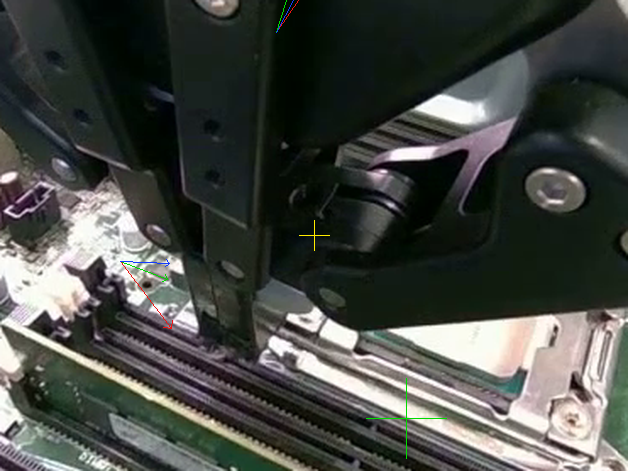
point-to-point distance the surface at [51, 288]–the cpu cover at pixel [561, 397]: 12.4 cm
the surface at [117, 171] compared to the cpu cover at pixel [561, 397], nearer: The surface at [117, 171]
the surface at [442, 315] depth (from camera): 10.4 cm
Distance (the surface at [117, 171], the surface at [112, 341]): 6.3 cm
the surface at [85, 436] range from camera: 14.2 cm
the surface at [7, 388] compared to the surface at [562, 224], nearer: The surface at [562, 224]
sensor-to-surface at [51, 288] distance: 15.7 cm
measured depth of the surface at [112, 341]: 16.1 cm
